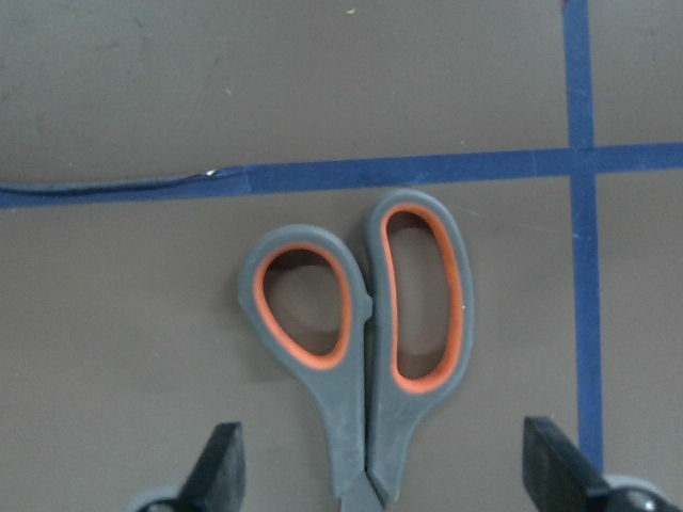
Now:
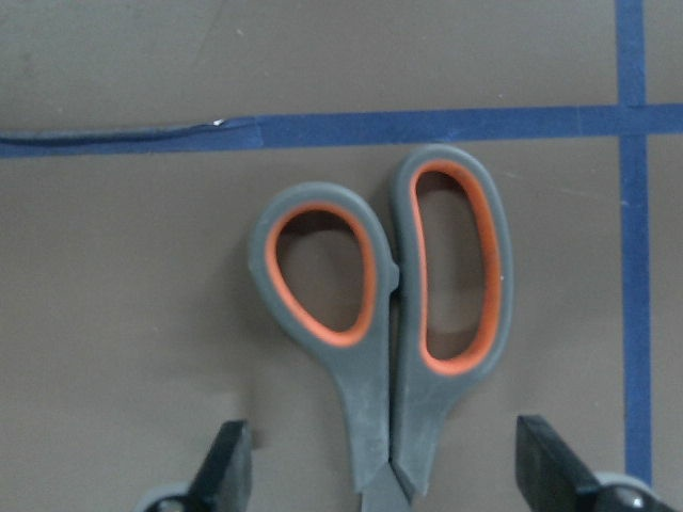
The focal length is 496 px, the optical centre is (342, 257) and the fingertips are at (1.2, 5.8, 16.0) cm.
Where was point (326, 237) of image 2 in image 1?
[307, 271]
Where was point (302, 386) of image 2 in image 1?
[287, 404]
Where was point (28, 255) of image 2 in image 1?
[44, 294]
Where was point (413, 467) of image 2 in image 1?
[386, 475]
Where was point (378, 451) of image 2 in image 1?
[355, 461]
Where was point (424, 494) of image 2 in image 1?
[395, 499]
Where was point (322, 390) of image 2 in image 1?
[305, 408]
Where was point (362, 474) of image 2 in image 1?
[340, 482]
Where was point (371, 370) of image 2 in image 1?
[348, 390]
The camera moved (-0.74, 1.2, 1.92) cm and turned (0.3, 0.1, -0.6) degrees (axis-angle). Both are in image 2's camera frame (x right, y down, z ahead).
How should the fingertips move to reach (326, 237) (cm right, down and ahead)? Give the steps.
Same point in image 1: (307, 271)
Lens distortion: small
Without the rotation = (307, 271) rotated by (-0.3, -0.1, 0.6) degrees = (306, 273)
Shift in y = 273 - 237 = 36 px
Pixels from centre = 273 - 257 = 16 px
Depth = (focal length * move down - pixels from centre * move ahead) / shift = (496 * 1.2 - 16 * 1.92) / 36 = (595.2 - 30.72) / 36 = 564.48 / 36 = 15.7 cm
Right of the camera = (x - centre x) * depth / focal length = (326 - 342) * 15.7 / 496 = -0.5 cm
Down from the camera = (y - centre y) * depth / focal length = (237 - 257) * 15.7 / 496 = -0.6 cm
From the fingertips = (right, down, depth) - fingertips = (-0.5, -0.6, 15.7) - (1.2, 5.8, 16.0) = (-1.7, -6.4, -0.3) cm
Between the fingers? no
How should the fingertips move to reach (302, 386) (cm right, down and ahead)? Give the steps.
Same point in image 1: (287, 404)
Lens distortion: small
Without the rotation = (287, 404) rotated by (-0.3, -0.1, 0.6) degrees = (284, 406)
Shift in y = 406 - 386 = 20 px
Pixels from centre = 406 - 257 = 149 px
Depth = (focal length * move down - pixels from centre * move ahead) / shift = (496 * 1.2 - 149 * 1.92) / 20 = (595.2 - 286.08) / 20 = 309.12 / 20 = 15.5 cm
Right of the camera = (x - centre x) * depth / focal length = (302 - 342) * 15.5 / 496 = -1.2 cm
Down from the camera = (y - centre y) * depth / focal length = (386 - 257) * 15.5 / 496 = 4.0 cm
From the fingertips = (right, down, depth) - fingertips = (-1.2, 4.0, 15.5) - (1.2, 5.8, 16.0) = (-2.4, -1.8, -0.5) cm
Between the fingers? no
